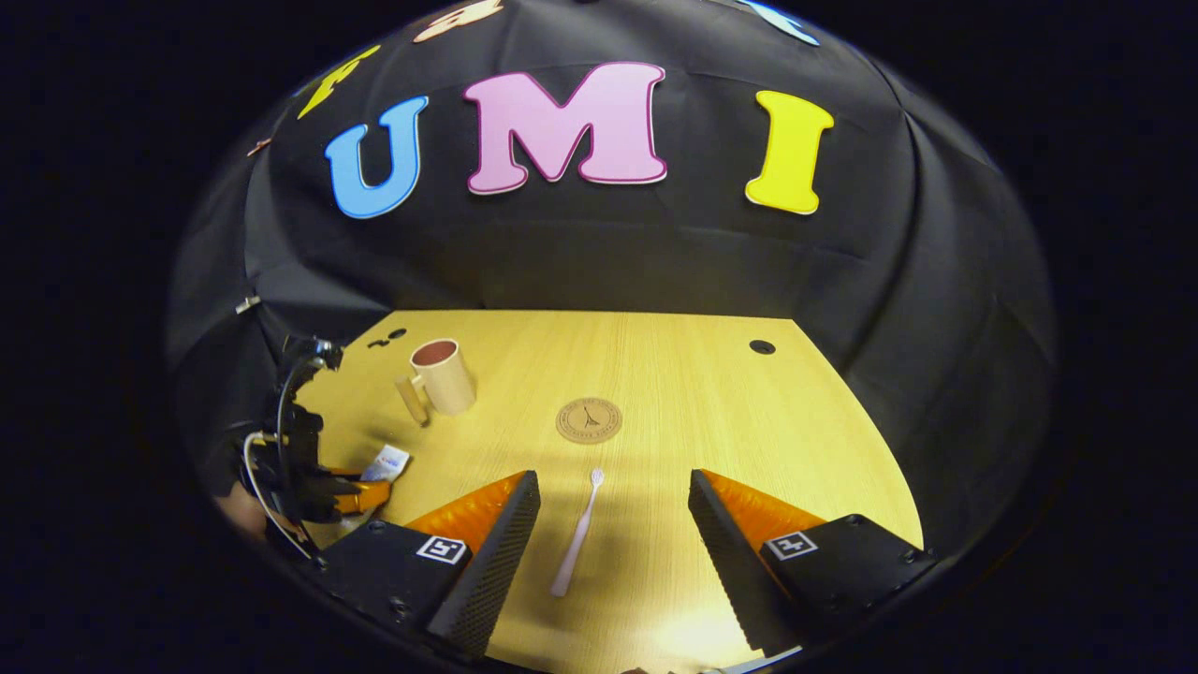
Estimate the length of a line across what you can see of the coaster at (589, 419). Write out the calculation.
True size ≈ 8.9 cm
Edge pixels: (556, 420), (621, 420)
Size in pixels = 621 - 556 = 65 px
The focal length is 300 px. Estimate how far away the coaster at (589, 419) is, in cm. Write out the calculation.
Depth = focal length * true size / size in pixels = 300 * 8.9 / 65 = 41.1 cm
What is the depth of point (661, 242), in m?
0.535
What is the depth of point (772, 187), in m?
0.416
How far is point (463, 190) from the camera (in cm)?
46.2
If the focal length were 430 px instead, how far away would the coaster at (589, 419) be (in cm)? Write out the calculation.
Depth = focal length * true size / size in pixels = 430 * 8.9 / 65 = 58.9 cm
